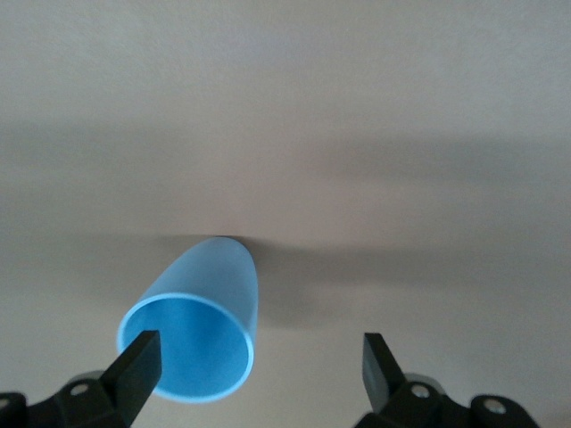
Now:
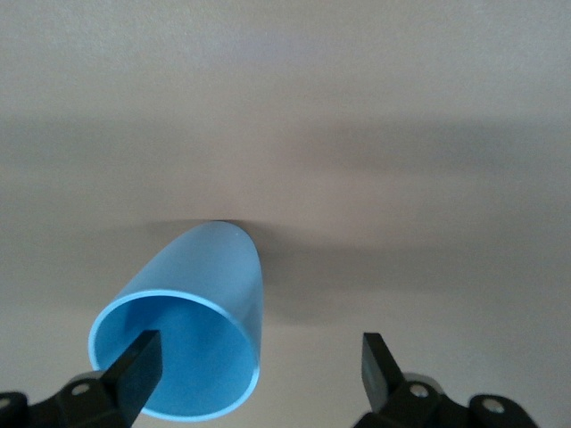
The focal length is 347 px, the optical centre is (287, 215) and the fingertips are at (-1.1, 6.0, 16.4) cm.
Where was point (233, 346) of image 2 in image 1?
[232, 339]
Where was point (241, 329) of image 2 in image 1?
[239, 325]
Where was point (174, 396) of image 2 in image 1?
[181, 381]
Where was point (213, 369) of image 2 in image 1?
[215, 359]
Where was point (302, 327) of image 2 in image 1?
[296, 330]
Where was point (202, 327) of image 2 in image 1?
[206, 324]
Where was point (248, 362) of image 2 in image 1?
[245, 353]
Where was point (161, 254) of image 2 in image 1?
[175, 263]
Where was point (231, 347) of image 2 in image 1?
[231, 340]
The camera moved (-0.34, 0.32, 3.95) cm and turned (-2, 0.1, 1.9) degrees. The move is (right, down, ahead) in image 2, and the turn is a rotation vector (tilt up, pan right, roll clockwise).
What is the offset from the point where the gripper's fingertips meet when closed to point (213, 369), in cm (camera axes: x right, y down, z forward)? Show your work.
Same point in image 1: (215, 359)
Lens distortion: small
With the camera's turn undone = (215, 359) rotated by (2, -0.1, -1.9) degrees = (220, 347)
Shift in y = 347 - 369 = -22 px
Pixels from centre = 347 - 215 = 132 px
Depth = (focal length * move down - pixels from centre * move ahead) / shift = (347 * 0.32 - 132 * 3.95) / (-22) = (111.04 - 521.4) / (-22) = -410.36 / (-22) = 18.7 cm
Right of the camera = (x - centre x) * depth / focal length = (213 - 287) * 18.7 / 347 = -4.0 cm
Down from the camera = (y - centre y) * depth / focal length = (369 - 215) * 18.7 / 347 = 8.3 cm
Offset = (right, down, depth) - fingertips = (-4.0, 8.3, 18.7) - (-1.1, 6.0, 16.4) = (-2.9, 2.3, 2.3) cm
Would closing now pinch that exact spot? no
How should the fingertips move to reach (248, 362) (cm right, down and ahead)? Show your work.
Same point in image 1: (245, 353)
Lens distortion: small
With the camera's turn undone = (245, 353) rotated by (2, -0.1, -1.9) degrees = (249, 340)
Shift in y = 340 - 362 = -22 px
Pixels from centre = 340 - 215 = 125 px
Depth = (focal length * move down - pixels from centre * move ahead) / shift = (347 * 0.32 - 125 * 3.95) / (-22) = (111.04 - 493.75) / (-22) = -382.71 / (-22) = 17.4 cm
Right of the camera = (x - centre x) * depth / focal length = (248 - 287) * 17.4 / 347 = -2.0 cm
Down from the camera = (y - centre y) * depth / focal length = (362 - 215) * 17.4 / 347 = 7.4 cm
Offset = (right, down, depth) - fingertips = (-2.0, 7.4, 17.4) - (-1.1, 6.0, 16.4) = (-0.9, 1.4, 1.0) cm
Would closing now pinch that exact spot? maybe
